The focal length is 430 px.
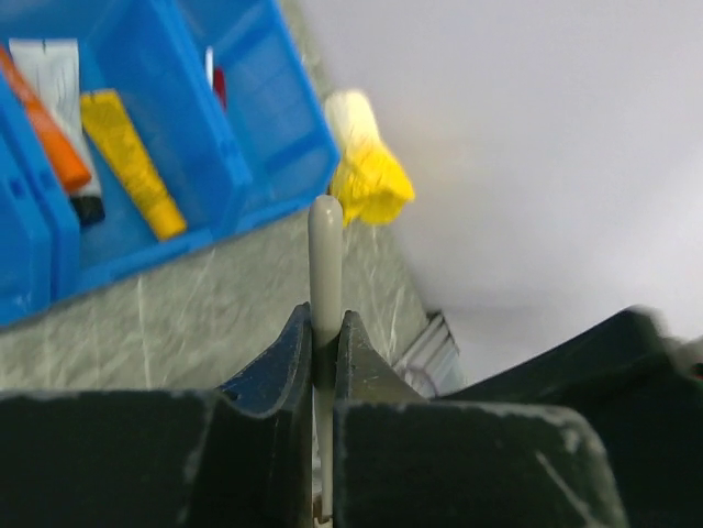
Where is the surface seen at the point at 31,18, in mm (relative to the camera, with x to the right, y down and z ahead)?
(-257, -201, 344)

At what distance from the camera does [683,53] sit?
0.489 metres

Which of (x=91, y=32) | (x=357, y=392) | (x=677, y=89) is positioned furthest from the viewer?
(x=677, y=89)

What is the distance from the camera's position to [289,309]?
1.733 ft

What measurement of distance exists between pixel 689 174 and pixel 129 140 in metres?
0.634

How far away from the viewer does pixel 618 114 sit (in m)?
0.540

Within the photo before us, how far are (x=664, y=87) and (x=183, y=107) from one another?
0.542 m

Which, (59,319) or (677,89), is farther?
(677,89)

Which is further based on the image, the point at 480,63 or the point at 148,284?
the point at 480,63

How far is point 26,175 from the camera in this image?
0.252m

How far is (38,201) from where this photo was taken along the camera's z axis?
0.834ft

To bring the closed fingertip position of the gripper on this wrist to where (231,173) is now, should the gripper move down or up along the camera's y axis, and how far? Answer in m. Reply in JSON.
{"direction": "up", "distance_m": 0.097}

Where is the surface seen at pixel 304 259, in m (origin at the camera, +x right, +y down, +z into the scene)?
(-0.060, -0.010, 0.569)

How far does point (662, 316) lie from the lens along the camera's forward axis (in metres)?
0.589

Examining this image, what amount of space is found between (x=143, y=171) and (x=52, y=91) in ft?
0.295

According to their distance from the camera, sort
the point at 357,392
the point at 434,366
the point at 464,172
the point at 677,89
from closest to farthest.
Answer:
the point at 357,392 < the point at 677,89 < the point at 464,172 < the point at 434,366

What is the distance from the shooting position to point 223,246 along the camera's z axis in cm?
47.6

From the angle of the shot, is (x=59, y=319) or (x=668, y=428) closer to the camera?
(x=668, y=428)

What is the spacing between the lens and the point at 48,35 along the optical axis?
0.368 metres

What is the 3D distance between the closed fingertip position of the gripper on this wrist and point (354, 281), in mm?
488

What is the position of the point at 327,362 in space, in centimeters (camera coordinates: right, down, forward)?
(-0.5, 2.1, 9.6)

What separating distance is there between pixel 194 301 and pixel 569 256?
52.0 centimetres

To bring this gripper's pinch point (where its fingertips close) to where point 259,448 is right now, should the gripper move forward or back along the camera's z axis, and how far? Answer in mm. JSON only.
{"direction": "back", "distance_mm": 101}

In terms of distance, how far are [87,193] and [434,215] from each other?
1.706 feet

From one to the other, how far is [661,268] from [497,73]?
34.8cm

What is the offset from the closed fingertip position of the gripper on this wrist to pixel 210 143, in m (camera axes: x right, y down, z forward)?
(-0.114, -0.123, 0.219)

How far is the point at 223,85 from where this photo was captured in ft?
1.695
